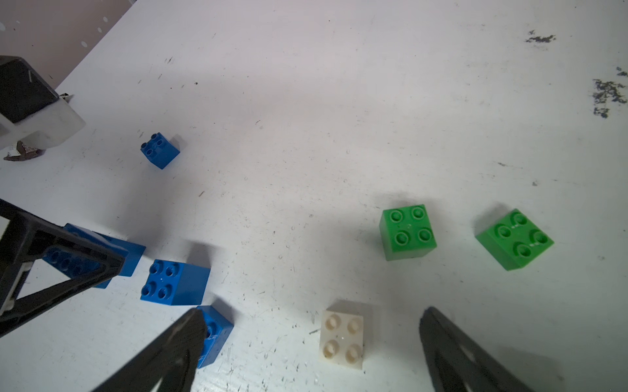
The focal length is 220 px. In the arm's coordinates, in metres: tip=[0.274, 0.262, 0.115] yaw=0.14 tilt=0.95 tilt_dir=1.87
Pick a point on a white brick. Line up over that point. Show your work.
White brick: pixel (342, 334)
Going straight down, the gripper lands at: (336, 316)
Offset right in the image ≈ 0.003 m
Offset up in the image ≈ -0.012 m
Image right, in the arm's axes = (cos(yaw), sin(yaw)) = (cos(0.14), sin(0.14)) = (0.990, 0.140)
Image up, in the arm's axes = (-sin(yaw), cos(yaw)) = (-0.140, 0.990)
Move = offset right × image right + offset up × image up = 0.003 × (0.990, 0.140) + (-0.012) × (-0.140, 0.990) = (0.005, -0.011) m
New position = tip + move = (0.274, 0.262) + (0.005, -0.011) = (0.279, 0.251) m
Distance to move = √(0.005² + (-0.011)²) = 0.012 m
Lined up before the move (within 0.02 m)? 0.012 < 0.02, so yes
